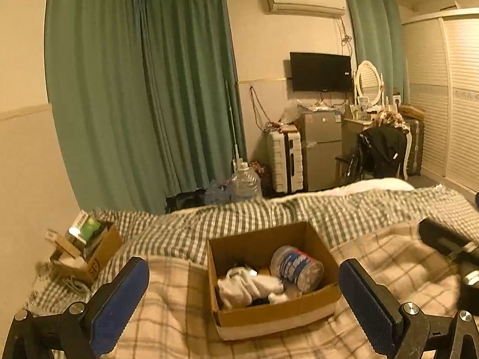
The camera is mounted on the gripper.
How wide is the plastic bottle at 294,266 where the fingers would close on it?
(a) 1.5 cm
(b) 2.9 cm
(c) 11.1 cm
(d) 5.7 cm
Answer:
d
